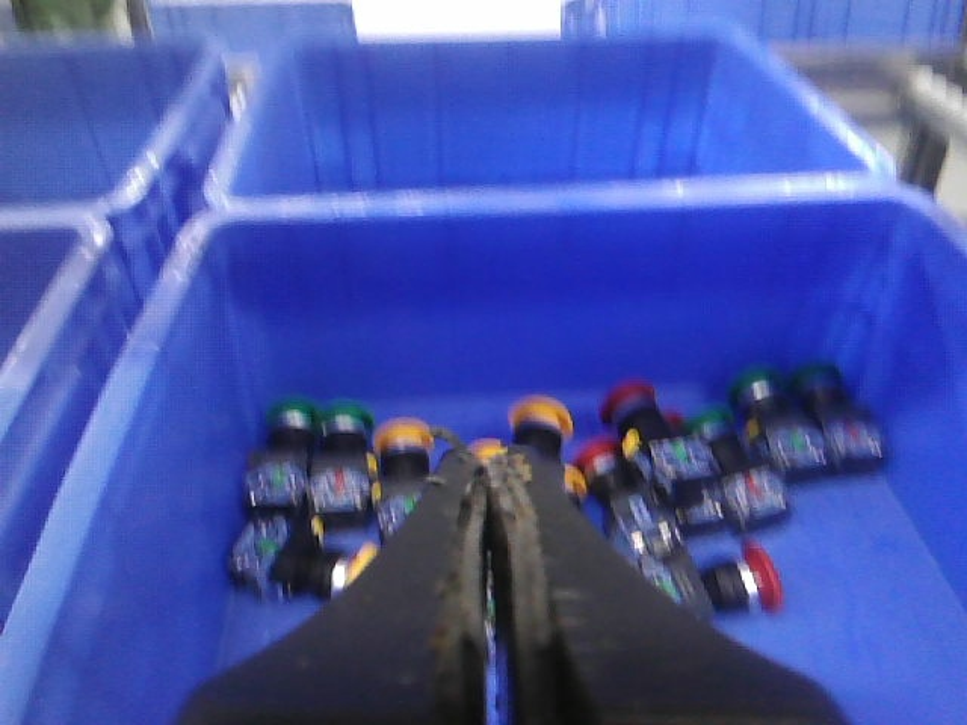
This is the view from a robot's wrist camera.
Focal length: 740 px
[request] Would a 4 inches slot accommodate the blue crate at [689, 104] widthwise?
[reply] no
[request] Need the blue crate at [689, 104]'s length. Answer in a sentence.
[reply] The object referred to as the blue crate at [689, 104] is roughly 16.9 inches long.
[request] Say the depth of the blue box at [109, 127]. Answer in a sentence.
[reply] The distance from the camera to the blue box at [109, 127] is 26.2 inches.
